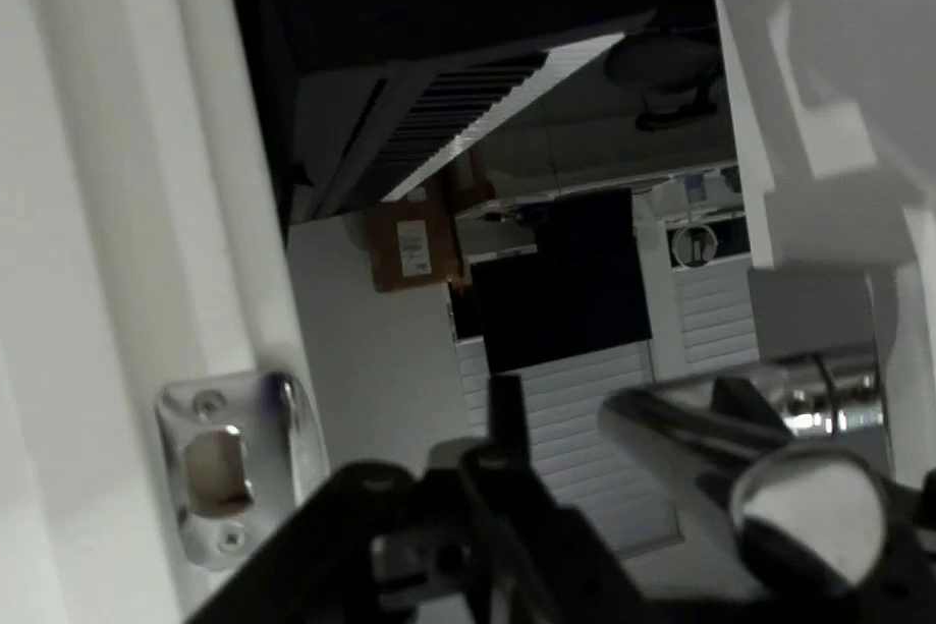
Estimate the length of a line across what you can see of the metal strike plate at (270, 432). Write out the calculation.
True span: about 3.5 cm
Edges: (167, 482), (295, 463)
Span in pixels = sqrt((295 - 167)^2 + (482 - 463)^2) = 129 px
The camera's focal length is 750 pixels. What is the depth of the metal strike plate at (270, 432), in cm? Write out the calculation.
Distance from the camera = focal length * true span / span in pixels = 750 * 3.5 / 129 = 20.3 cm
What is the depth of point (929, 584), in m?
0.088
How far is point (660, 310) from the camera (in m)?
3.614
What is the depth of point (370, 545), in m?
0.105
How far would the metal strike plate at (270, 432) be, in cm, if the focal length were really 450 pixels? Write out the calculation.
Distance from the camera = focal length * true span / span in pixels = 450 * 3.5 / 129 = 12.2 cm
